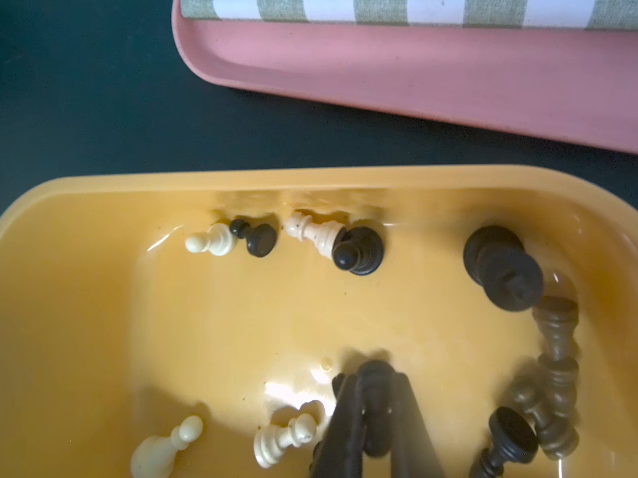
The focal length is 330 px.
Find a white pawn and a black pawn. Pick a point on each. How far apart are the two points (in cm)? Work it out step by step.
White pawn: pixel (153, 456), depth ≈ 16.9 cm
Black pawn: pixel (259, 236), depth ≈ 16.1 cm
Offset in the image plane ≈ 11.9 cm
Depth offset = 16.9 - 16.1 = 0.8 cm
Total distance = sqrt(offset in the image plane^2 + depth offset^2) = sqrt(11.9^2 + 0.8^2) = 11.9 cm
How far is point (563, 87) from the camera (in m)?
0.137
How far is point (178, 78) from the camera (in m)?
0.196
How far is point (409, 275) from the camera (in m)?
0.158
